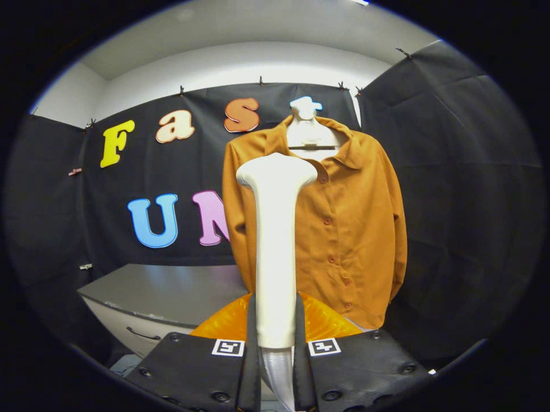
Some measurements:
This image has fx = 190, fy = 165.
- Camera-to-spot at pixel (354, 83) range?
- 106.9 cm
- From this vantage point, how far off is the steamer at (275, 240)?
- 13.8 cm
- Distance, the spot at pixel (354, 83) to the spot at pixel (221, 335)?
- 169.4 cm
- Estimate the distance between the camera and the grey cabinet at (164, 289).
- 38.2 cm
